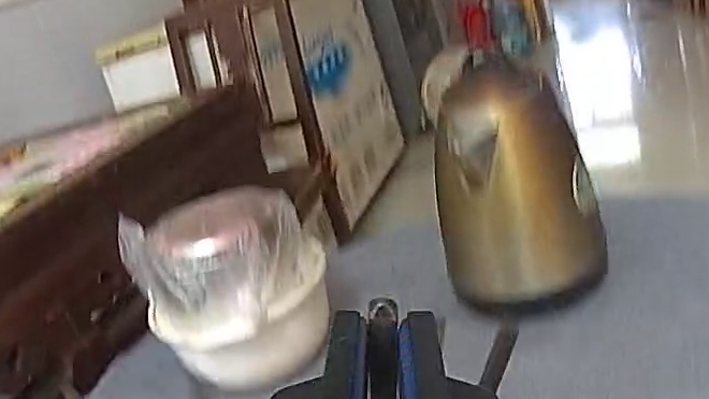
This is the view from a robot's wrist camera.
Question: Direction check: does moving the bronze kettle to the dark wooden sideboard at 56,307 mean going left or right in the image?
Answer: left

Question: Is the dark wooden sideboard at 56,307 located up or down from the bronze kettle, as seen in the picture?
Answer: down

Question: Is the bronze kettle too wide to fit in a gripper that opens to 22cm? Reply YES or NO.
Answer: NO

